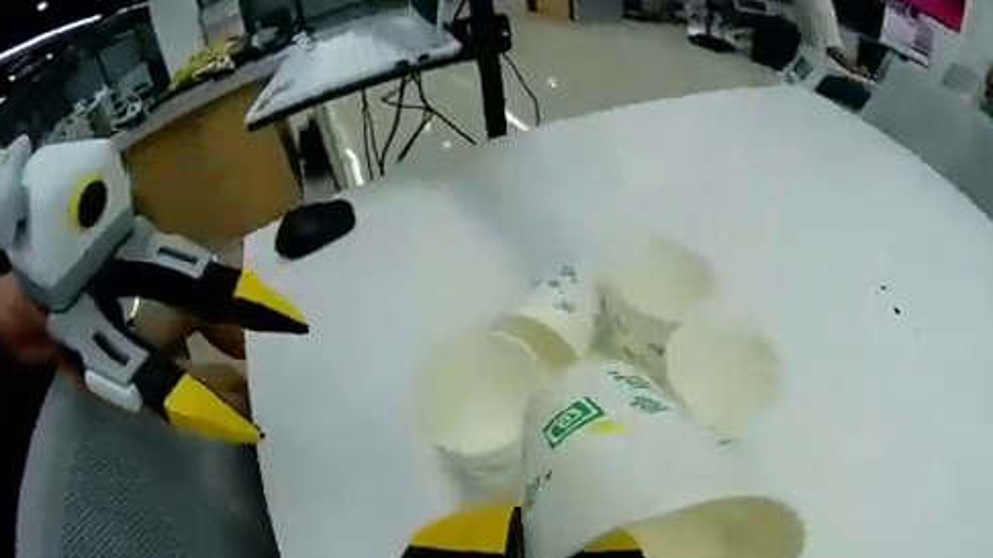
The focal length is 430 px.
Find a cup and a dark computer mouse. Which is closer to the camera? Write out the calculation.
Cup: at (656, 281), depth ≈ 26.9 cm
Dark computer mouse: at (311, 225), depth ≈ 43.0 cm
Depths: 26.9 < 43.0
Answer: cup
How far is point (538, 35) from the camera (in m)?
3.409
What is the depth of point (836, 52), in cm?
123.6
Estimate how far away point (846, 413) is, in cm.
27.0
